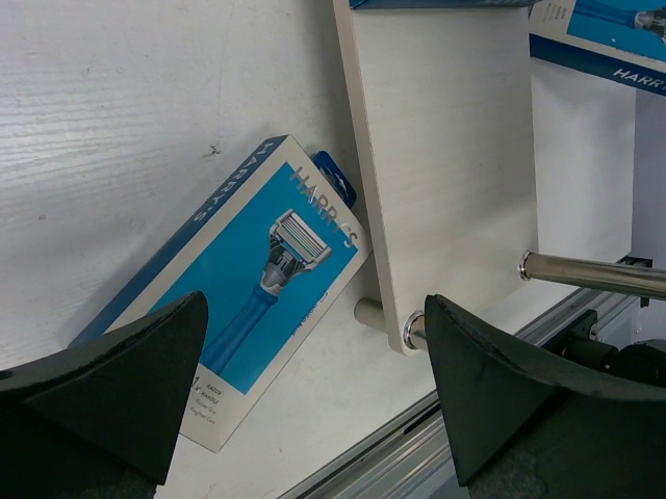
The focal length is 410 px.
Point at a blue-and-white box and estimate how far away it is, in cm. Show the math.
Position in the image: (274, 246)
Edges: (175, 234), (302, 340)
Size in pixels = sqrt((302 - 175)^2 + (340 - 234)^2) = 165 px
True size ≈ 11.4 cm
Depth = focal length * true size / size in pixels = 410 * 11.4 / 165 = 28.3 cm
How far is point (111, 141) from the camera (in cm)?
23.9
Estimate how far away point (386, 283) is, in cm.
30.2
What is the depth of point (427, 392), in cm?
44.0
